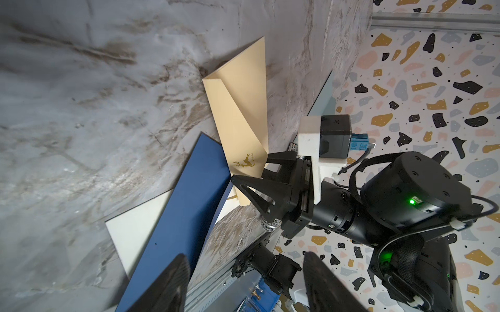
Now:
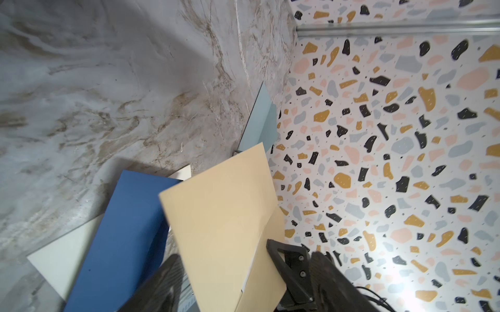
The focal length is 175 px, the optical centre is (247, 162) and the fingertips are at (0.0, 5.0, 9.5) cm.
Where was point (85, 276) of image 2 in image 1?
[149, 254]
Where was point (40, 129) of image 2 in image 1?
[146, 72]
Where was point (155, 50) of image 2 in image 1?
[263, 2]
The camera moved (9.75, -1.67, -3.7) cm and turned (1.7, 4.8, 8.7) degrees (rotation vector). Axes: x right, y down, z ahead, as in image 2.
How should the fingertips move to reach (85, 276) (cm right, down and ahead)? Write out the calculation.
Same point in image 1: (149, 254)
Lens distortion: small
Corrected for the turn = (149, 254) rotated by (-1.7, -4.8, -8.7) degrees = (144, 282)
Parallax in x = 144 − 85 = 59 px
Pixels from centre = 144 − 247 = -103 px
Depth = (focal length × move right − pixels from centre × move ahead) / parallax = (175 × 9.75 − (-103) × (-3.7)) / 59 = (1706.25 − 381.1) / 59 = 1325.15 / 59 = 22.5 cm
Right of the camera ≈ -20.8 cm
Down from the camera ≈ 13.8 cm
From the fingertips = (right, down, depth) − fingertips = (-20.8, 13.8, 22.5) − (0.0, 5.0, 9.5) = (-20.8, 8.8, 13.0) cm
Between the fingers? no
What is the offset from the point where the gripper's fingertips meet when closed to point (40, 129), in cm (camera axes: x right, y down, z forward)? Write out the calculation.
Same point in image 1: (146, 72)
Lens distortion: small
Corrected for the turn = (146, 72) rotated by (-1.7, -4.8, -8.7) degrees = (114, 92)
Parallax in x = 114 − 40 = 74 px
Pixels from centre = 114 − 247 = -133 px
Depth = (focal length × move right − pixels from centre × move ahead) / parallax = (175 × 9.75 − (-133) × (-3.7)) / 74 = (1706.25 − 492.1) / 74 = 1214.15 / 74 = 16.4 cm
Right of the camera = (x − centre x) × depth / focal length = (40 − 247) × 16.4 / 175 = -19.4 cm
Down from the camera = (y − centre y) × depth / focal length = (129 − 162) × 16.4 / 175 = -3.1 cm
From the fingertips = (right, down, depth) − fingertips = (-19.4, -3.1, 16.4) − (0.0, 5.0, 9.5) = (-19.4, -8.1, 6.9) cm
Between the fingers? no
